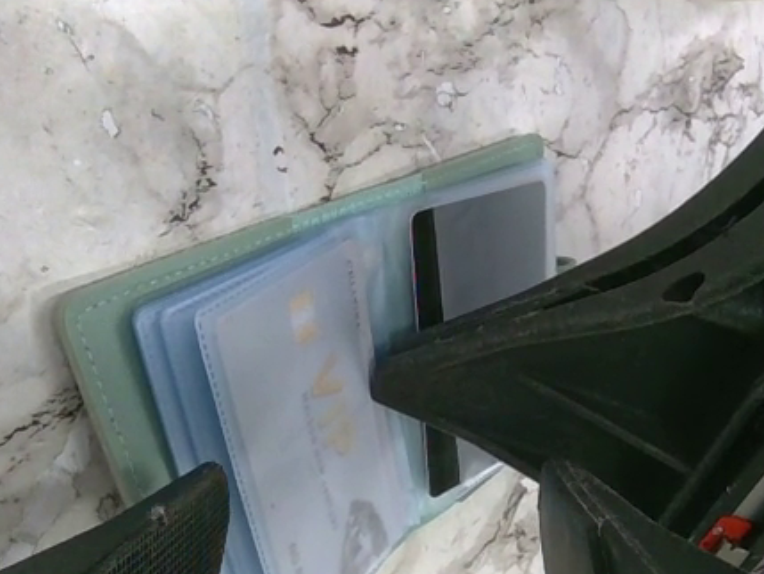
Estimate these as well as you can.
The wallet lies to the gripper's left.
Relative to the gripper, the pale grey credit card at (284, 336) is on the left.
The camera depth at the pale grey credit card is 6.7 in.
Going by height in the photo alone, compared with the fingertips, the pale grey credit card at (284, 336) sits higher.
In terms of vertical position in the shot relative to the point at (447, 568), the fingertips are further up.
